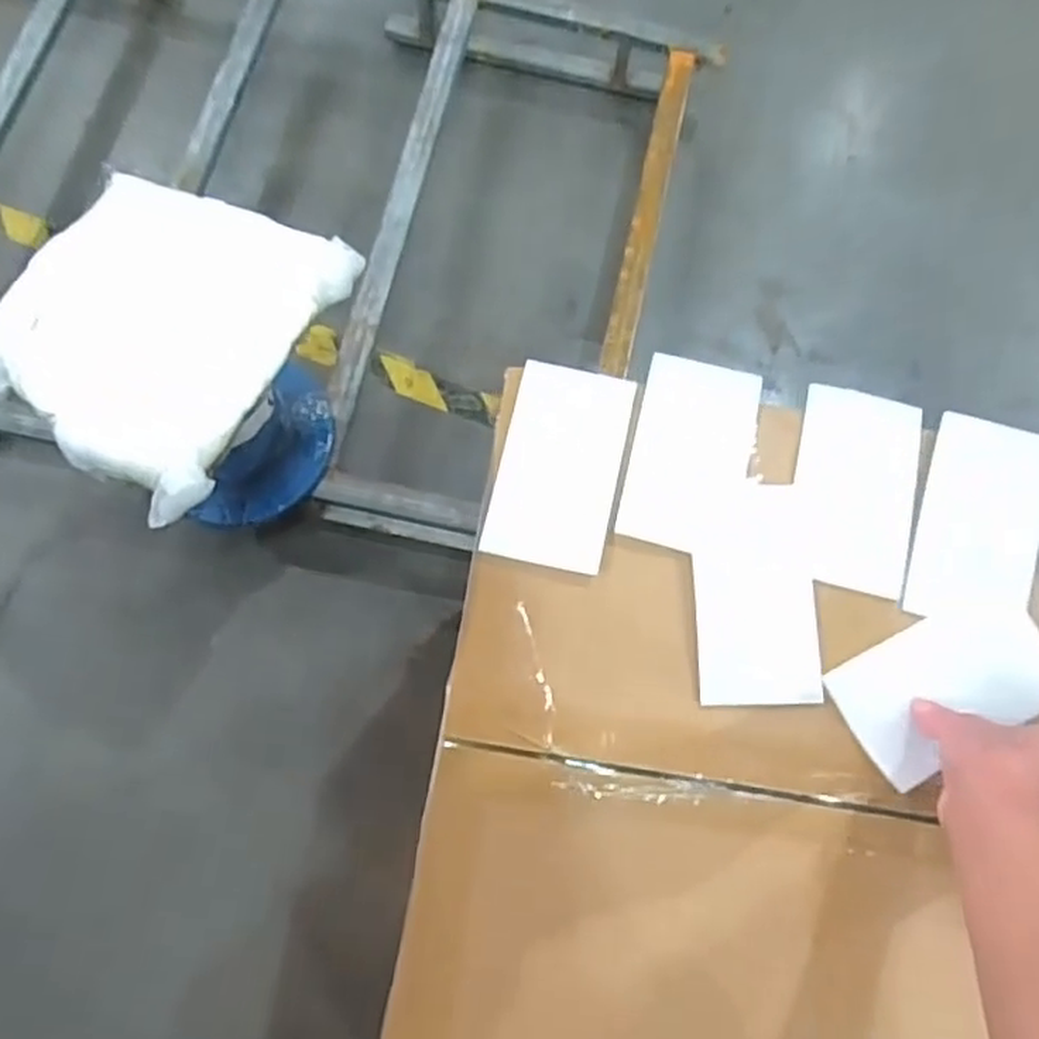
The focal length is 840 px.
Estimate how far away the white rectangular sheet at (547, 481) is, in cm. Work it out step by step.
Endpoints: (579, 370), (538, 565)
Real size ≈ 13.4 cm
Apparent size = √((579 - 538)² + (565 - 370)²) = 199 px
Depth = focal length · real size / apparent size = 840 · 13.4 / 199 = 56.6 cm
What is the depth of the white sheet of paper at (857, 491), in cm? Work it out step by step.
Endpoints: (865, 393), (838, 587)
Real size ≈ 13.2 cm
Apparent size = √((865 - 838)² + (587 - 393)²) = 196 px
Depth = focal length · real size / apparent size = 840 · 13.2 / 196 = 56.6 cm
